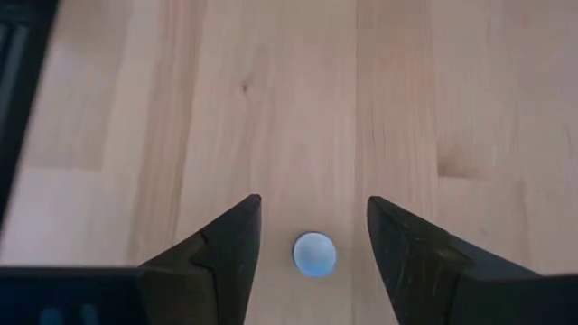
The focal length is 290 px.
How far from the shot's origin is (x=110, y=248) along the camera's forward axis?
14.7 cm

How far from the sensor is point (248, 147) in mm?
159

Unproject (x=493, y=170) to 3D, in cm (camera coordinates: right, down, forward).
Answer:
(11.2, 0.4, 15.9)

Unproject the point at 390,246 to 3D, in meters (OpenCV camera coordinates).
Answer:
(0.030, 0.025, 0.086)

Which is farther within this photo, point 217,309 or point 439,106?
point 439,106

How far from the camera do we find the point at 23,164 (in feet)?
0.512

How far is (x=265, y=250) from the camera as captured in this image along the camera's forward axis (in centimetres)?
14.8

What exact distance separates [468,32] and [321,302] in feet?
0.582

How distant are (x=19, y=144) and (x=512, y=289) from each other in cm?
21.6

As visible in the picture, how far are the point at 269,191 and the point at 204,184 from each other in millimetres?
34

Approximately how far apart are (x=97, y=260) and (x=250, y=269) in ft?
0.343

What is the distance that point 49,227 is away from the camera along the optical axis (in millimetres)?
149

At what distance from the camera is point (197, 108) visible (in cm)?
16.4

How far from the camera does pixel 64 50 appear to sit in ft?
0.561

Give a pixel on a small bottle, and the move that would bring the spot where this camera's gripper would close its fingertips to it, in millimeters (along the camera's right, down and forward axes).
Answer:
(314, 254), offset (2, 27, 35)

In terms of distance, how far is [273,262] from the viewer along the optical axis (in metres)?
0.147

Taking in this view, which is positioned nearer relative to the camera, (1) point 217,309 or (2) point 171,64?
(1) point 217,309
